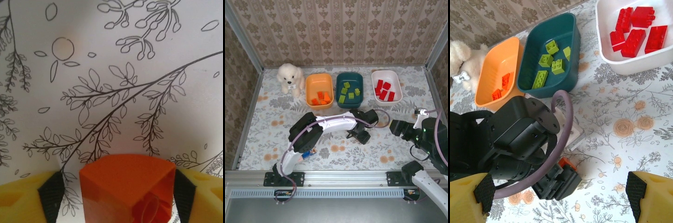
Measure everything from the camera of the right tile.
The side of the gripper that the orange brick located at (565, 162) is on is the right.
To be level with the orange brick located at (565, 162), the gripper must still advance 19cm.
